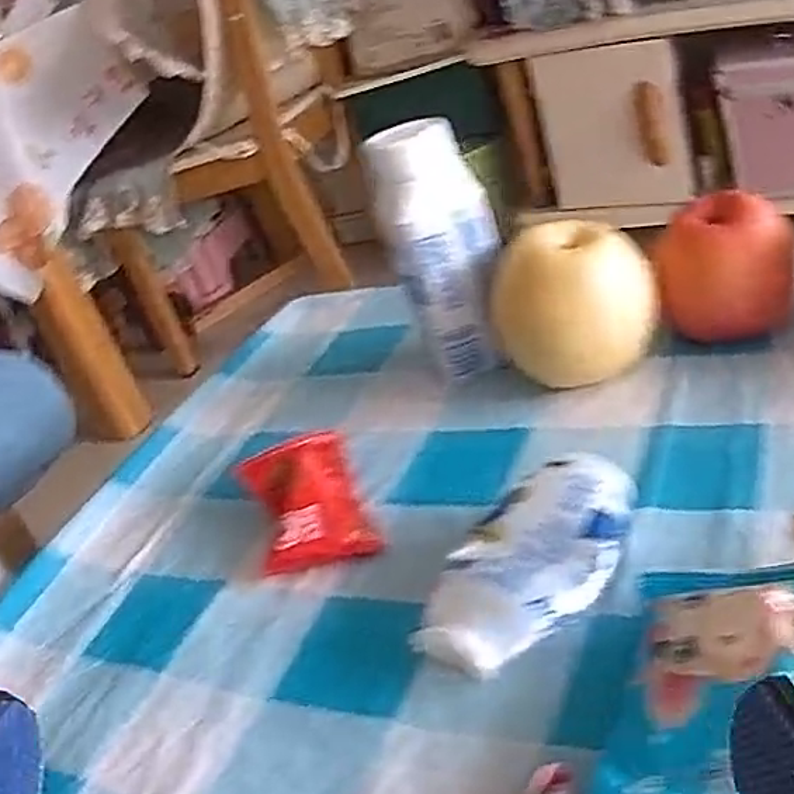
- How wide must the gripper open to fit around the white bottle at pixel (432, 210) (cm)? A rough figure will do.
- I'd put it at 5 cm.
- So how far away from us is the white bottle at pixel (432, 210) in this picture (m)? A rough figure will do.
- Estimated at 0.41 m.
